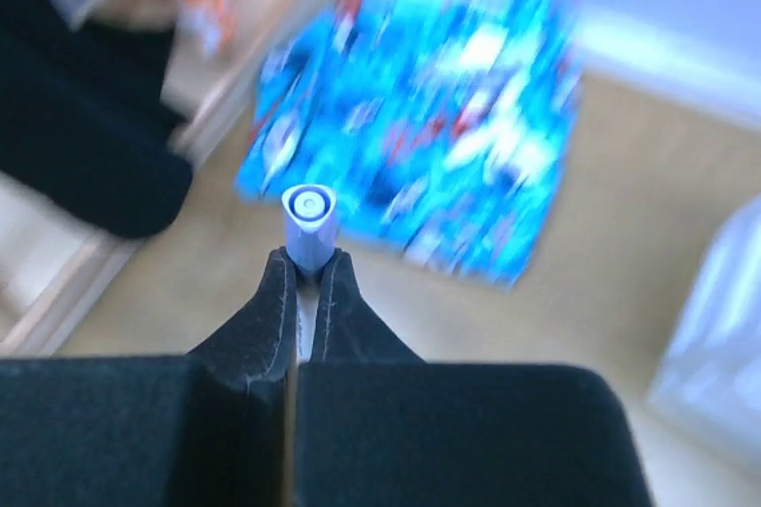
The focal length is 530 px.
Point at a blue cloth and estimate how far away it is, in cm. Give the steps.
Pixel: (417, 105)
Endpoints: (263, 70), (565, 145)
Size in pixels = √((565 - 263)² + (145 - 70)²) = 311 px
Physical size ≈ 31.2 cm
Depth = focal length · physical size / size in pixels = 530 · 31.2 / 311 = 53.2 cm
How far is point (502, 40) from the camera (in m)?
0.52
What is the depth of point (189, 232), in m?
0.54
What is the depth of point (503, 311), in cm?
45.5
